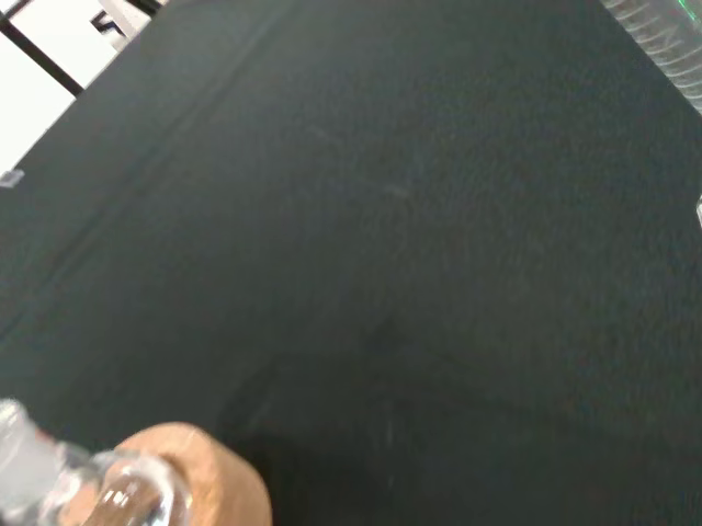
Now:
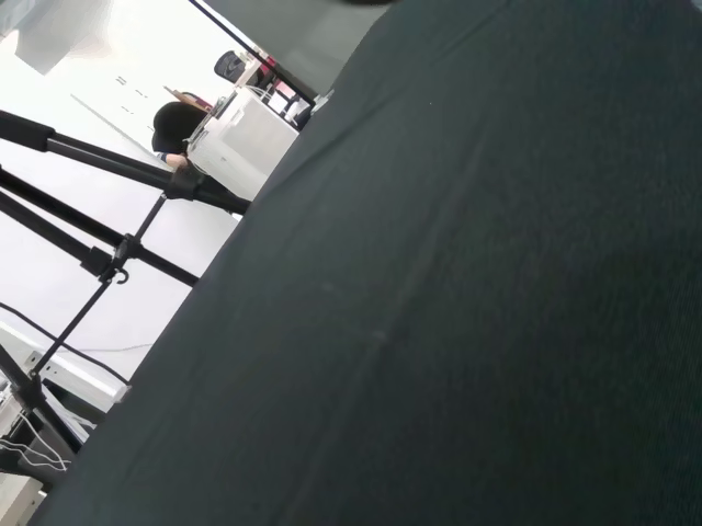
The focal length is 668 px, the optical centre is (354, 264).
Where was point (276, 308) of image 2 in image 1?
[247, 135]
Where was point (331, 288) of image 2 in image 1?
[324, 133]
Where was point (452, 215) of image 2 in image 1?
[469, 100]
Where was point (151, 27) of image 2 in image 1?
out of view
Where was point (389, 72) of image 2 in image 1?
out of view
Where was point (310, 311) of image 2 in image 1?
[300, 149]
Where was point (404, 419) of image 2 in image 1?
[439, 260]
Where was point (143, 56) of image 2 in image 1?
out of view
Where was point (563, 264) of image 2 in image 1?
[592, 171]
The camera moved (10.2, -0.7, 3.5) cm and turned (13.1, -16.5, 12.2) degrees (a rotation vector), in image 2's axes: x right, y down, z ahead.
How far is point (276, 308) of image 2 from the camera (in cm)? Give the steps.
Match in image 1: (247, 135)
Lens distortion: small
Without the rotation = (247, 135) rotated by (-13.1, 16.5, -12.2) degrees = (432, 294)
Disparity in x = 432 − 276 = 156 px
Pixels from centre = 432 − 354 = 78 px
Depth = (focal length × move right − pixels from centre × move ahead) / disparity = (668 × 10.2 − 78 × 3.5) / 156 = (6813.6 − 273) / 156 = 6540.6 / 156 = 41.9 cm
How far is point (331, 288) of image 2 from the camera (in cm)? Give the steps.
Match in image 1: (324, 133)
Lens distortion: small
Without the rotation = (324, 133) rotated by (-13.1, 16.5, -12.2) degrees = (507, 275)
Disparity in x = 507 − 331 = 176 px
Pixels from centre = 507 − 354 = 153 px
Depth = (focal length × move right − pixels from centre × move ahead) / disparity = (668 × 10.2 − 153 × 3.5) / 176 = (6813.6 − 535.5) / 176 = 6278.1 / 176 = 35.7 cm
